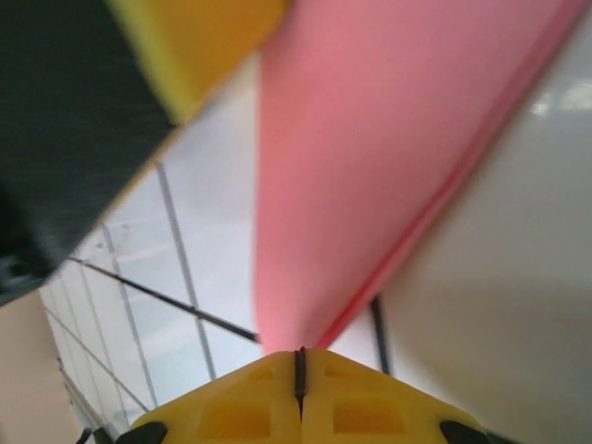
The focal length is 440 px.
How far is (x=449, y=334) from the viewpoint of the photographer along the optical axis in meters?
0.085

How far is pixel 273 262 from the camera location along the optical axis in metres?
0.123

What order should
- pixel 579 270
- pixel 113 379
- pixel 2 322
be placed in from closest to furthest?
pixel 579 270, pixel 113 379, pixel 2 322

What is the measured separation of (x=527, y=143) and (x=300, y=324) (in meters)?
0.076

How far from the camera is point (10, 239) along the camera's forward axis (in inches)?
3.15

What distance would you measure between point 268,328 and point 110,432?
1.358 ft

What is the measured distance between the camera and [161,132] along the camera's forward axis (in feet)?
0.244

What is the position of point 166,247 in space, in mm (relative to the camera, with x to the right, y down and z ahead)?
(-55, 11, 187)

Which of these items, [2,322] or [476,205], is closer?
[476,205]

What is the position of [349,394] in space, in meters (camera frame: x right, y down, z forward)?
(0.009, 0.028, 0.072)

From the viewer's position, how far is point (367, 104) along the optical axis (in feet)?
0.277

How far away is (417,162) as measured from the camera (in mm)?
80

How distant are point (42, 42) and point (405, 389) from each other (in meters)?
0.080

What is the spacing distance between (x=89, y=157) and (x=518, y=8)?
7.0 cm

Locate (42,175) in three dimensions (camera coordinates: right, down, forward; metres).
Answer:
(-0.043, -0.008, 0.072)

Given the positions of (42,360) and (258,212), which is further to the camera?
(42,360)

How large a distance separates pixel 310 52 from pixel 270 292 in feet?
0.222

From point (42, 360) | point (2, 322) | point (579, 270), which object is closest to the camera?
point (579, 270)

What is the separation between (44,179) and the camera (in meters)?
0.073

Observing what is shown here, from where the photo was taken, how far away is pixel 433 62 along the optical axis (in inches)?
2.83

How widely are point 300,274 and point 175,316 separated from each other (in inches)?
4.28

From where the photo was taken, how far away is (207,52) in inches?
2.98
